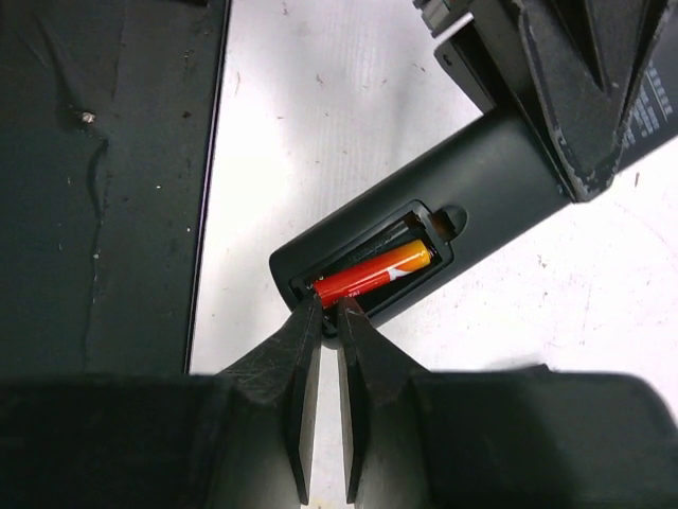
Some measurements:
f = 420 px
Operator: Cropping steadily from the right border, which object starts losing pixels first: the battery at (372, 274) or the remote control?
Robot: the remote control
Operator: If the remote control tows the battery at (372, 274) behind it, which way is the pair heading in the image, right or left?
Robot: right
